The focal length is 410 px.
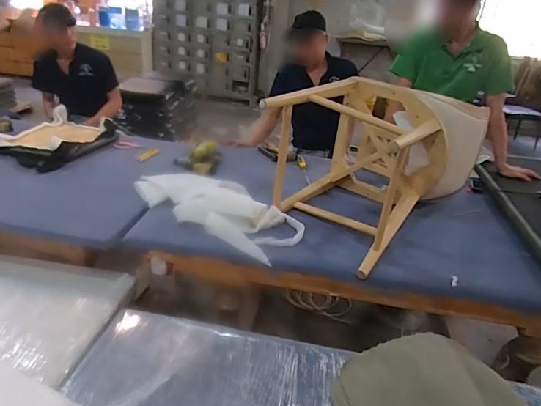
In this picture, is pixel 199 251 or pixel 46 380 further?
pixel 199 251

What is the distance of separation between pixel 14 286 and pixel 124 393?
2.011 ft

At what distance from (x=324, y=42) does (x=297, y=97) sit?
2.649 ft

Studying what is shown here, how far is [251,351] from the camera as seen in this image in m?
1.109

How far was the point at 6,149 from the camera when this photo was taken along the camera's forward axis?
187.5 cm

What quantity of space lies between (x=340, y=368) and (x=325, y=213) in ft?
1.994

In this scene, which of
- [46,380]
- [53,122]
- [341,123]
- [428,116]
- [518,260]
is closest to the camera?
[46,380]

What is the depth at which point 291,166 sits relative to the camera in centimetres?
200.1

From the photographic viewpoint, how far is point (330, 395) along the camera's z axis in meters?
1.007

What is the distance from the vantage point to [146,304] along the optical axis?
6.588 ft

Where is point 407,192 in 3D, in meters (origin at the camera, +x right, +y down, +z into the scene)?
(0.529, -0.041, 1.591)

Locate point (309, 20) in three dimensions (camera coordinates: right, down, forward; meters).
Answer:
(0.187, -0.868, 1.958)

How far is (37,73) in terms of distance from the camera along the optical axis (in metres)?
2.361

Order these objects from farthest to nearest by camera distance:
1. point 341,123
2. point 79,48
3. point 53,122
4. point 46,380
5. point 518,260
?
1. point 79,48
2. point 53,122
3. point 341,123
4. point 518,260
5. point 46,380

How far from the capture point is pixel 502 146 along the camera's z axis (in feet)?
6.052

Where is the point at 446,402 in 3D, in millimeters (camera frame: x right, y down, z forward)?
(376, 426, 887)

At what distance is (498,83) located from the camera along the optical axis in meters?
1.826

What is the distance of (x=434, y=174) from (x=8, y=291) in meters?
1.502

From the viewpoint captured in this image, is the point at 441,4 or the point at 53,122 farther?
the point at 53,122

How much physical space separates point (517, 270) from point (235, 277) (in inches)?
35.06

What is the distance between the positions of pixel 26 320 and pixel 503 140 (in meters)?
1.968

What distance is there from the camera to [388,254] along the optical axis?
1.373m

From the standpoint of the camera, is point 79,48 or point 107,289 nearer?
point 107,289
